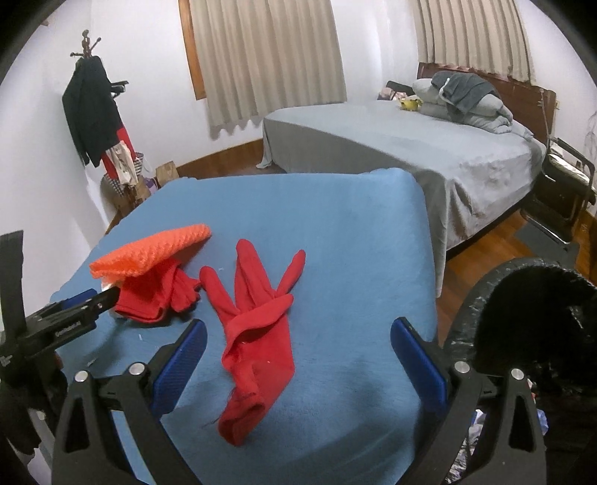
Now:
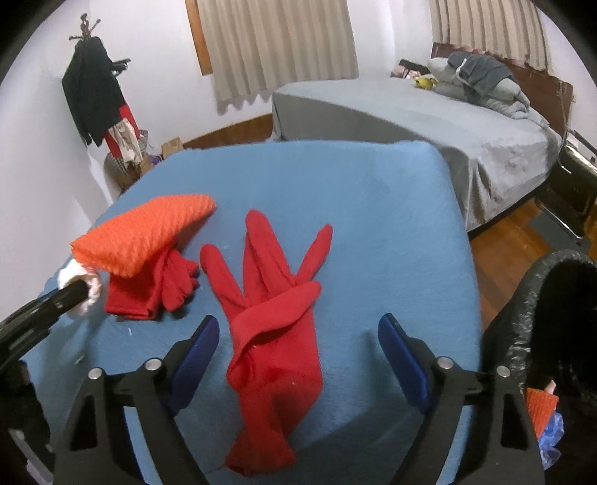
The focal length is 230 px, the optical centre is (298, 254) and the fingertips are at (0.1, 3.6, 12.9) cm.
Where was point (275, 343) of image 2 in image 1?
[259, 340]
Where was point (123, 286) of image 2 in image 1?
[137, 294]
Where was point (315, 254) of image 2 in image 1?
[290, 274]
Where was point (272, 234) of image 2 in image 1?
[257, 258]
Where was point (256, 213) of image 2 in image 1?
[244, 241]
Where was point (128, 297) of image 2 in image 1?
[141, 305]
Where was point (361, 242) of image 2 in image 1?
[329, 263]
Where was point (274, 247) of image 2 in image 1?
[259, 269]
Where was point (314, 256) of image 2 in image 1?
[290, 275]
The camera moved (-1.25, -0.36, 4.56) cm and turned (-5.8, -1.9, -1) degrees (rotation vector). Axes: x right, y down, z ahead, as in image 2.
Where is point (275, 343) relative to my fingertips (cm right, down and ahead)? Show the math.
Same point in image 1: (259, 340)
Lens distortion: small
With the camera's turn undone = (259, 340) rotated by (5.8, 1.9, 1) degrees = (267, 313)
Parallax in y = 313 - 343 = -30 px
Pixels from centre = 313 - 254 = 59 px
Depth = (focal length × move down - pixels from centre × move ahead) / parallax = (230 × (-0.36) - 59 × 4.56) / (-30) = (-82.8 - 269.04) / (-30) = -351.84 / (-30) = 11.7 cm
Right of the camera ≈ -1.3 cm
Down from the camera ≈ 4.9 cm
From the fingertips = (right, down, depth) - fingertips = (-1.3, 4.9, 11.7) - (0.1, 3.6, 12.9) = (-1.4, 1.3, -1.2) cm
Between the fingers? yes
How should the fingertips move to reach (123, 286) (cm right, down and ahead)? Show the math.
Same point in image 1: (137, 294)
Lens distortion: significant, but it mostly cancels in the depth
With the camera's turn undone = (137, 294) rotated by (5.8, 1.9, 1) degrees = (149, 267)
Parallax in x = 149 - 123 = 26 px
Pixels from centre = 149 - 298 = -149 px
Depth = (focal length × move right - pixels from centre × move ahead) / parallax = (230 × (-1.25) - (-149) × 4.56) / 26 = (-287.5 - (-679.44)) / 26 = 391.94 / 26 = 15.1 cm
Right of the camera ≈ -14.9 cm
Down from the camera ≈ 2.7 cm
From the fingertips = (right, down, depth) - fingertips = (-14.9, 2.7, 15.1) - (0.1, 3.6, 12.9) = (-15.0, -0.9, 2.2) cm
Between the fingers? no
